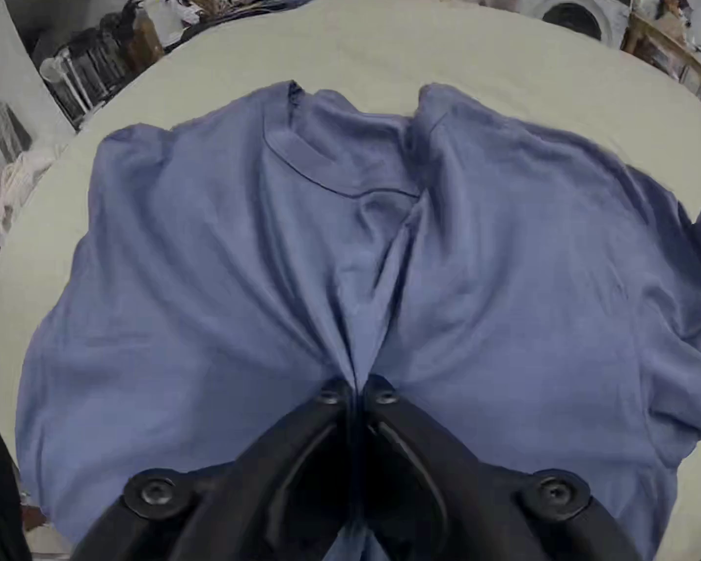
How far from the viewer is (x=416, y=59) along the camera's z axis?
0.741ft

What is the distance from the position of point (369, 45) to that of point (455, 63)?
0.358ft

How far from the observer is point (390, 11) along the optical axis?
359 mm

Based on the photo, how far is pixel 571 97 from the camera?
0.630 feet

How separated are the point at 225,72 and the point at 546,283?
390 mm

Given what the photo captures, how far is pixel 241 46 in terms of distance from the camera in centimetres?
30.6

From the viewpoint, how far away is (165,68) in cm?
33.1

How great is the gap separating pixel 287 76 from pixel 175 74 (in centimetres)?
24.8

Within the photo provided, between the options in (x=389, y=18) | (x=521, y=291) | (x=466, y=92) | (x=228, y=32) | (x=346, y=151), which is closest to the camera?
(x=521, y=291)

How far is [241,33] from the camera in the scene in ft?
1.180

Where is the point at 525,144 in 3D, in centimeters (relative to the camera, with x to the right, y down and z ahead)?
(10.7, -8.0, 13.4)

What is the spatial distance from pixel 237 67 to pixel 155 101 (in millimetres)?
121

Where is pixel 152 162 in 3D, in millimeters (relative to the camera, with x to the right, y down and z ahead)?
(-143, -81, 156)

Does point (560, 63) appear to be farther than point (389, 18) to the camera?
No

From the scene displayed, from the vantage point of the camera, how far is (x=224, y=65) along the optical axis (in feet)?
0.898

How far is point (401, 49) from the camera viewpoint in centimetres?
24.2

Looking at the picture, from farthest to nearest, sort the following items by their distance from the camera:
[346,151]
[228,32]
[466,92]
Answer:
1. [228,32]
2. [466,92]
3. [346,151]

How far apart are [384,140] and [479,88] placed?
138mm

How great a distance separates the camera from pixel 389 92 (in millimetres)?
193

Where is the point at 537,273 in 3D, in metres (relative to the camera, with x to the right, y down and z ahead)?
(0.099, -0.002, 0.127)

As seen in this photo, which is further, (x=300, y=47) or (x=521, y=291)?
(x=300, y=47)

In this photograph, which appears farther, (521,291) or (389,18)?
(389,18)

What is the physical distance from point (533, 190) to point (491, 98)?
11.9 centimetres
